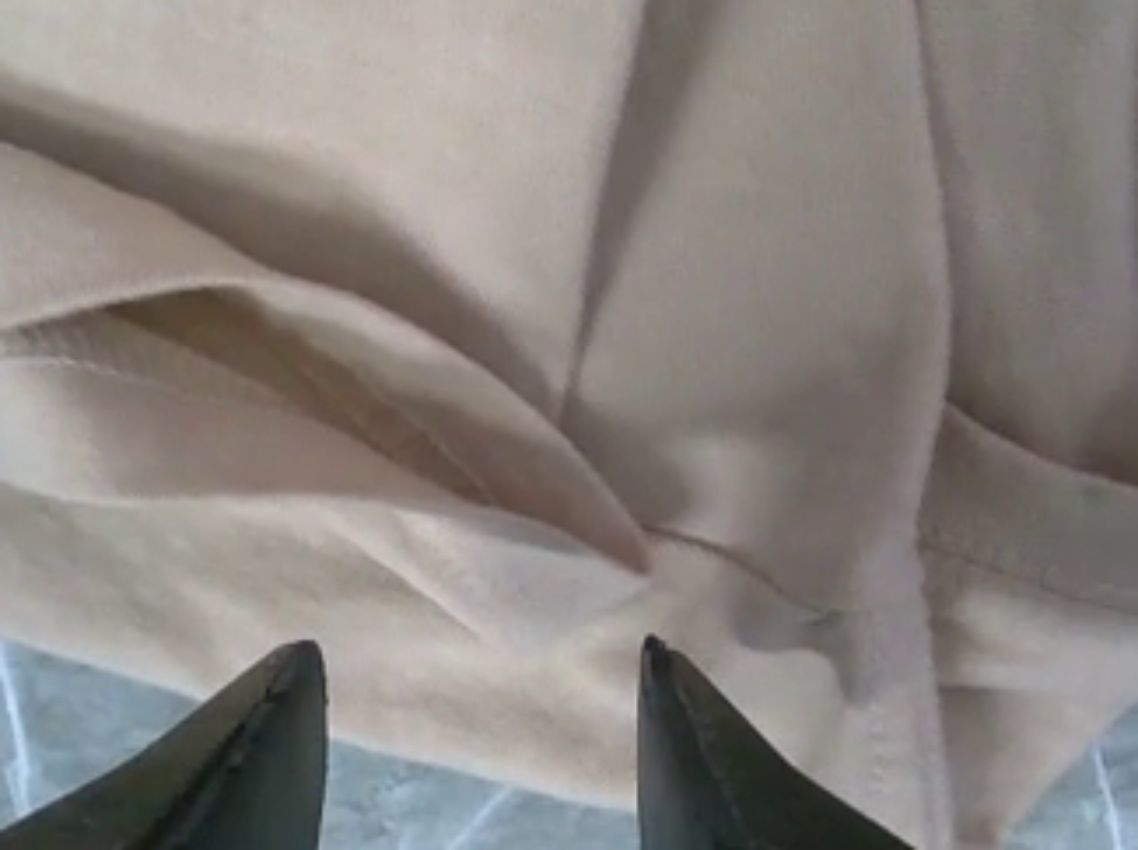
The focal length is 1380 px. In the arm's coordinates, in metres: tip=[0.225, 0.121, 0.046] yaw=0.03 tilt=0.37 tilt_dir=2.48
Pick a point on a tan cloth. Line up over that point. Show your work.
Tan cloth: pixel (257, 96)
Going straight down, the gripper lands at: (525, 577)
Offset right in the picture ≈ -0.035 m
Offset up in the picture ≈ 0.050 m
Picture right, in the arm's axes = (cos(yaw), sin(yaw)) = (cos(0.03), sin(0.03)) = (1.000, 0.030)
Picture up, in the arm's axes = (-sin(yaw), cos(yaw)) = (-0.030, 1.000)
Move = offset right * picture right + offset up * picture up = -0.035 * (1.000, 0.030) + 0.050 * (-0.030, 1.000) = (-0.037, 0.049) m
New position = tip + move = (0.225, 0.121) + (-0.037, 0.049) = (0.188, 0.170) m
Length of the move = sqrt((-0.037)^2 + 0.049^2) = 0.061 m
Lined up before moving (within 0.02 m)? 0.061 >= 0.02, so no
